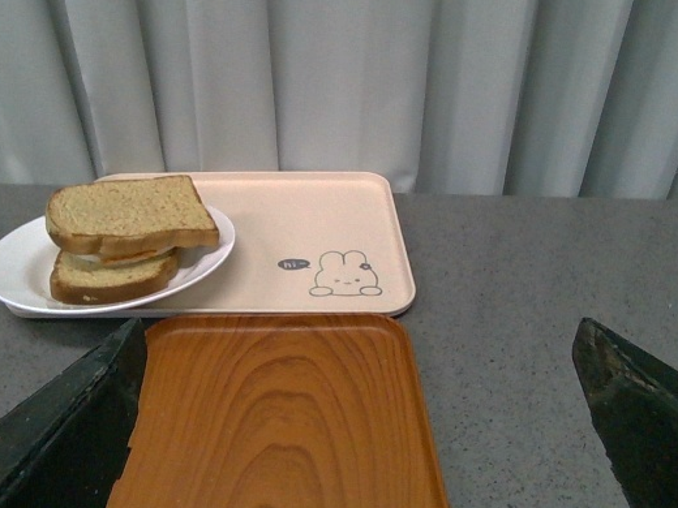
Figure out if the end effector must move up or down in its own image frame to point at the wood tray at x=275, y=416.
down

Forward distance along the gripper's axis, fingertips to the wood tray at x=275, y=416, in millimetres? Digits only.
173

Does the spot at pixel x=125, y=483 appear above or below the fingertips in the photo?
below

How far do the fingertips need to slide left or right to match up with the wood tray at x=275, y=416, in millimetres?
left by 31

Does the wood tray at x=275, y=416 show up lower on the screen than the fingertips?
yes

